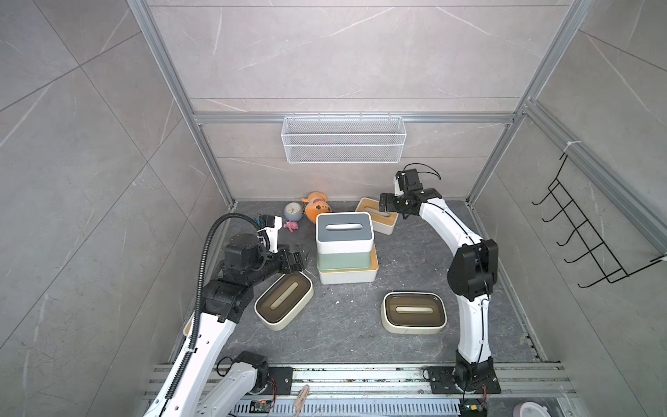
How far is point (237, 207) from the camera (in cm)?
121.6
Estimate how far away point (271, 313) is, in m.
0.818
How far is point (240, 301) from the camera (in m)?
0.472
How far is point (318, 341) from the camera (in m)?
0.824
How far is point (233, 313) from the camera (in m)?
0.464
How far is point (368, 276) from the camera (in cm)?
91.6
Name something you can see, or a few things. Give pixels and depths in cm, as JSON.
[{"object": "large bamboo lid tissue box", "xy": [350, 276], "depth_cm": 91.3}, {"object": "white tissue box grey lid", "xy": [345, 231], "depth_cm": 79.9}, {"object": "mint green tissue box", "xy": [327, 261], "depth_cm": 86.0}, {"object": "small grey alarm clock", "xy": [293, 211], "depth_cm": 113.3}, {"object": "small pink pig toy", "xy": [292, 226], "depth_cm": 110.1}, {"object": "orange plush fish toy", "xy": [316, 203], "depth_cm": 108.2}]
